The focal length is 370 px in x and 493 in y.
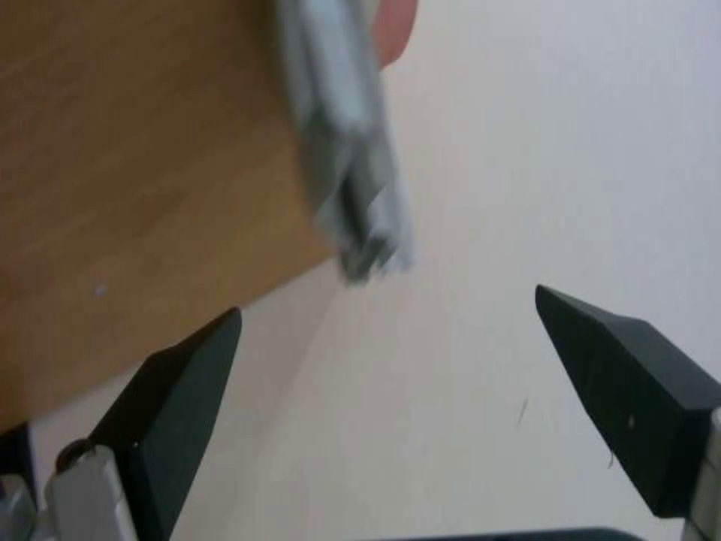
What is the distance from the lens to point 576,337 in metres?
0.105

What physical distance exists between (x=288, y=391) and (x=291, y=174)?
0.644ft

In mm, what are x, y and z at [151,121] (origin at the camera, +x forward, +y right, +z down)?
(144, -83, -45)

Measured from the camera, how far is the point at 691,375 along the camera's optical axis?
7.9 cm

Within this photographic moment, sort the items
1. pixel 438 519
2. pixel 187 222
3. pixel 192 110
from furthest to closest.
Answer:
pixel 438 519, pixel 187 222, pixel 192 110

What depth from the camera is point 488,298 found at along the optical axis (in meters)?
0.355

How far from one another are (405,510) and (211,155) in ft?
0.949

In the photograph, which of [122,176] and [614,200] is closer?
[122,176]

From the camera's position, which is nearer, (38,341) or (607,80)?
(38,341)

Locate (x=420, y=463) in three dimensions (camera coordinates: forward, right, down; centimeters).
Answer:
(34.4, 5.7, 13.5)

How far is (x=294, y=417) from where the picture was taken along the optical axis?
36.2 centimetres

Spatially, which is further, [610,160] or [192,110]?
[610,160]

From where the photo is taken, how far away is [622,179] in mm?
355

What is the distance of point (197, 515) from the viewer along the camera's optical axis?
362 mm

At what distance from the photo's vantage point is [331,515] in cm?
34.7

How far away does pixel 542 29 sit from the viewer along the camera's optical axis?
38.2 centimetres

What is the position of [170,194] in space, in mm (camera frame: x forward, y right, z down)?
(186, -97, -30)

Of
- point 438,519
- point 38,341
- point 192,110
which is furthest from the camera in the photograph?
point 438,519

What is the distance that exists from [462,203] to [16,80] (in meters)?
0.332

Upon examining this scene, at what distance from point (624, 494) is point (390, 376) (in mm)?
221

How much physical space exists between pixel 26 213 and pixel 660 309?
1.518 feet

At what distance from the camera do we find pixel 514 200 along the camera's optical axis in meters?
0.364

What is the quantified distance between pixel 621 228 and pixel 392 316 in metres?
0.231
